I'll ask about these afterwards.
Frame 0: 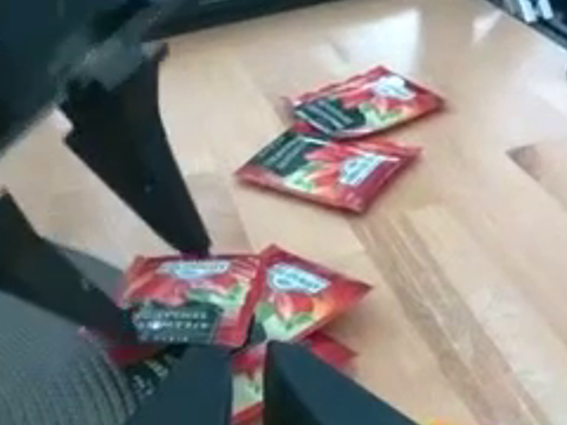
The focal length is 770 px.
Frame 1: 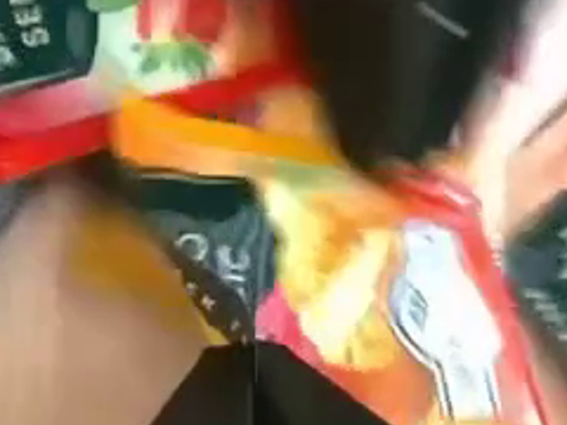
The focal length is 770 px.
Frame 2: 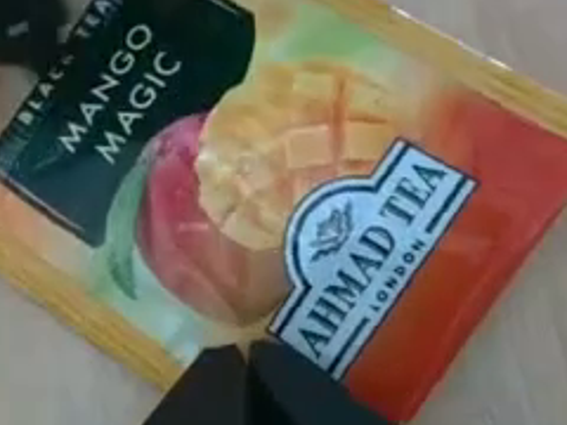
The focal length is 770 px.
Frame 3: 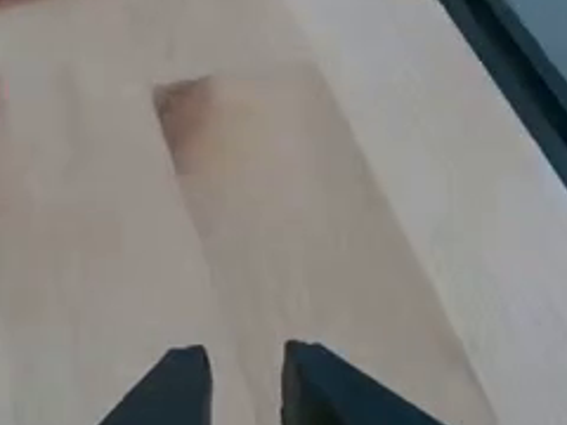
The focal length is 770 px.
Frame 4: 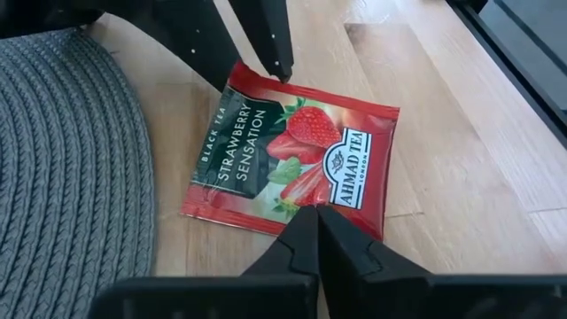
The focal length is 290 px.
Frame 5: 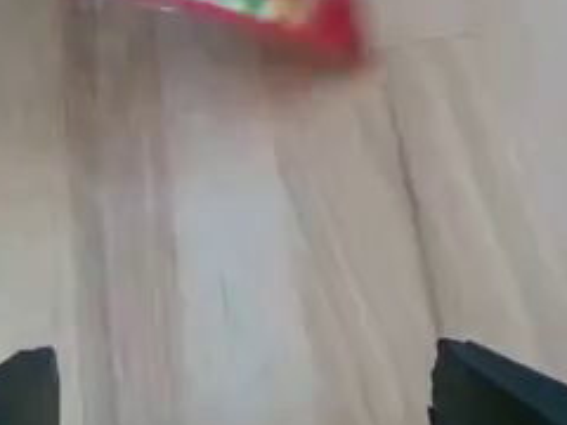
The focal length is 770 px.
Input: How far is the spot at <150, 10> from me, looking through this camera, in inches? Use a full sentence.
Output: The spot at <150, 10> sits 7.1in from the camera.
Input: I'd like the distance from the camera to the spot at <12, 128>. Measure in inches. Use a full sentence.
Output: The distance between the lens and the spot at <12, 128> is 6.7in.
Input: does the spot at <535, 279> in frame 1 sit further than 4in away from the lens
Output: yes
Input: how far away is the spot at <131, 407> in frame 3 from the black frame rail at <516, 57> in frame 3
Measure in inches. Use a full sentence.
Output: Going straight from the black frame rail at <516, 57> in frame 3 to the spot at <131, 407> in frame 3 covers 6.8in.
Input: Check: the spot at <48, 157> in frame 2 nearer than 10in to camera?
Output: yes
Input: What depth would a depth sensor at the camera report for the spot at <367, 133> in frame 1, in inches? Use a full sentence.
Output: From the look of it, the spot at <367, 133> in frame 1 is 5.0in from the camera.
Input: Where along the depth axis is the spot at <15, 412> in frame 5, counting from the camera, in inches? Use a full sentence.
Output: From where the picture was taken, the spot at <15, 412> in frame 5 is about 3.2in away.
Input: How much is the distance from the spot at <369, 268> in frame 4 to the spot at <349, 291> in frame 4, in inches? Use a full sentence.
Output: The real-world distance between the spot at <369, 268> in frame 4 and the spot at <349, 291> in frame 4 is approximately 0.4in.
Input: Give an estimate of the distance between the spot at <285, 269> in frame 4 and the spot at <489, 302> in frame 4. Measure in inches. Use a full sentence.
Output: In the real scene, the spot at <285, 269> in frame 4 and the spot at <489, 302> in frame 4 are separated by 1.4in, point to point.
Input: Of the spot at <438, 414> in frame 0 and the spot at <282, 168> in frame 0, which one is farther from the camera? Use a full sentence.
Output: Comparing how far the spot at <282, 168> in frame 0 and the spot at <438, 414> in frame 0 are from the camera, the farther is the spot at <282, 168> in frame 0.
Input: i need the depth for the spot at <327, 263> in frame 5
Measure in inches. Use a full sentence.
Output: The distance from the camera to the spot at <327, 263> in frame 5 is 6.2in.
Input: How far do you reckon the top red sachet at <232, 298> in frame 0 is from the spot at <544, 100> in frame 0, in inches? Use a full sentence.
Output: Going straight from the top red sachet at <232, 298> in frame 0 to the spot at <544, 100> in frame 0 covers 9.5in.
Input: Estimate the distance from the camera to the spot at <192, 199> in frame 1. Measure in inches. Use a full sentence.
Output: The camera is separated from the spot at <192, 199> in frame 1 by 4.7in.
